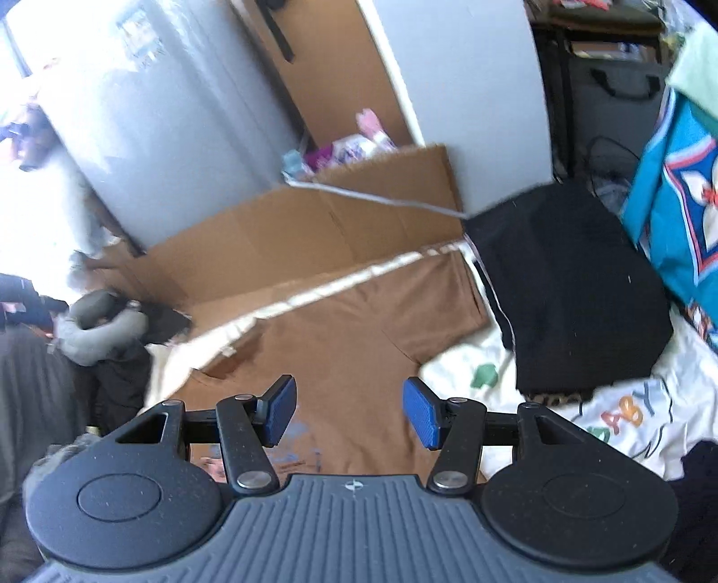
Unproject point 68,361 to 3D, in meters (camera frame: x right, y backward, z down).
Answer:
(-0.751, -0.636, 0.145)

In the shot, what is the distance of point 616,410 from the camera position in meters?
0.32

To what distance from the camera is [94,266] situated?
2.471ft

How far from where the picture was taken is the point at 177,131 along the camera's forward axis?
0.56 m

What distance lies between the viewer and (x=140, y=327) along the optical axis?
76.5 centimetres

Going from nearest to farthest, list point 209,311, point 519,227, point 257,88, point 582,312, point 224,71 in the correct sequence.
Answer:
point 582,312
point 519,227
point 224,71
point 257,88
point 209,311

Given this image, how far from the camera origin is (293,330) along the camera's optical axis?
0.63 meters

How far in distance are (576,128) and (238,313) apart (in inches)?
36.58

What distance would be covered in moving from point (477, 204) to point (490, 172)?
2.73 inches

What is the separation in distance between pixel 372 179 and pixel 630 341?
47.9 cm

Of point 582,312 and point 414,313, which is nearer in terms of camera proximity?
point 582,312

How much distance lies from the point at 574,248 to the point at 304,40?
0.73 meters

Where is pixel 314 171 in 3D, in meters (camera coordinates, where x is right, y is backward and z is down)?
(-0.077, -0.626, -0.267)

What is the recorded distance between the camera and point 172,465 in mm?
55

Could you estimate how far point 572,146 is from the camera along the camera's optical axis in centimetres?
59.1

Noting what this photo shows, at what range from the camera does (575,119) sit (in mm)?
552

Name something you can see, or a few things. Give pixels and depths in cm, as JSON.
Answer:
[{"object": "black garment", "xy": [566, 287], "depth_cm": 36.7}]

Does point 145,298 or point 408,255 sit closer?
point 408,255
